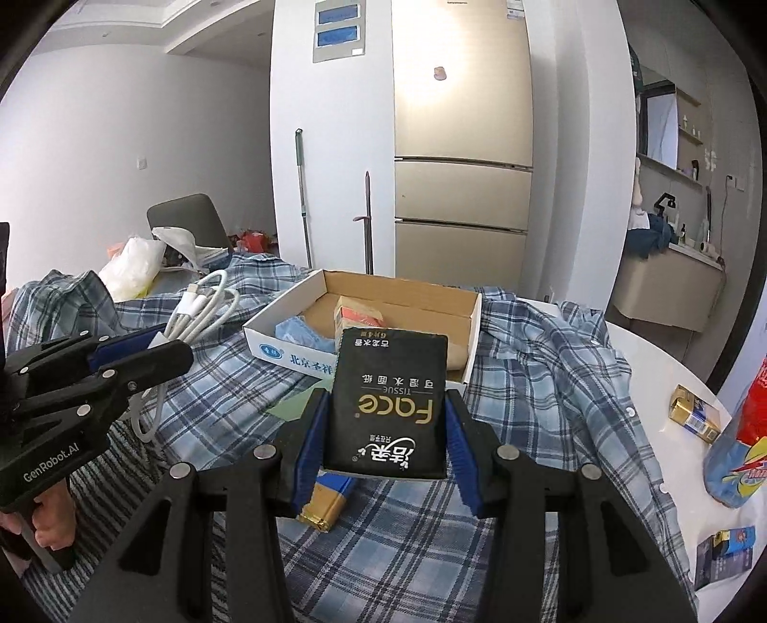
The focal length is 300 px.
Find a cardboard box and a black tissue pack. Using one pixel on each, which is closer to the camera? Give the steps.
Cardboard box: pixel (413, 305), depth: about 41.6 cm
Black tissue pack: pixel (384, 422), depth: about 10.6 cm
Comparison: 10.6 < 41.6
Closer to the camera: black tissue pack
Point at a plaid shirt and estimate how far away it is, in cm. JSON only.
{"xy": [406, 552], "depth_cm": 14.4}
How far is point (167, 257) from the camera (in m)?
0.47
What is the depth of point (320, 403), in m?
0.11
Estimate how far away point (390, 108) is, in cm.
129.6
